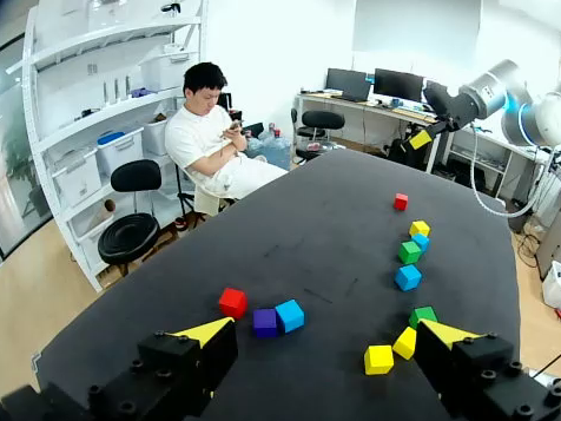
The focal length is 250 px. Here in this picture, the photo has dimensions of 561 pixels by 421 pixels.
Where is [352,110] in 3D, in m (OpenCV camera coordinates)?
(0.914, -1.358, 3.028)

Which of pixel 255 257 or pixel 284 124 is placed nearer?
pixel 255 257

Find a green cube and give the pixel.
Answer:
(422,316)

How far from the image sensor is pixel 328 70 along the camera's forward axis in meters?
3.078

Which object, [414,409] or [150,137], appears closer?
[414,409]

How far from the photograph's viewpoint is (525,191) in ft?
5.772

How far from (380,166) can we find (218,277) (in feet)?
2.172

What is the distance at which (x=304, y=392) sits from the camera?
243 millimetres

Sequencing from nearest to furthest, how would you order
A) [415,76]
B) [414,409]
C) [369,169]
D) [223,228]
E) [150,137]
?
[414,409] → [223,228] → [369,169] → [150,137] → [415,76]

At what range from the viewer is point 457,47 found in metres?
1.985

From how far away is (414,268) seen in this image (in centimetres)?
36.7

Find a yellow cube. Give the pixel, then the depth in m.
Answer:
(378, 359), 0.245 m

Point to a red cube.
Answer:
[232, 301]

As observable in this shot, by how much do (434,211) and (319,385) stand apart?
20.80 inches

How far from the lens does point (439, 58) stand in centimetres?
222.3

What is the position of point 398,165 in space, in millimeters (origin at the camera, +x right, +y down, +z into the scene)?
(427, -172, 827)

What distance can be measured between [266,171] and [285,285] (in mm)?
1065

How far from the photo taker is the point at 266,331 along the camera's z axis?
0.996 feet

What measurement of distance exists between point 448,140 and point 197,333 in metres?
2.867

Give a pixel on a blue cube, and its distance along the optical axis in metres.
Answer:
[291, 315], 0.313 metres

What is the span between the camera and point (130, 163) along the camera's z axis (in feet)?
3.269

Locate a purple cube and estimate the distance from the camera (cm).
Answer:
[264, 321], 30.6 cm
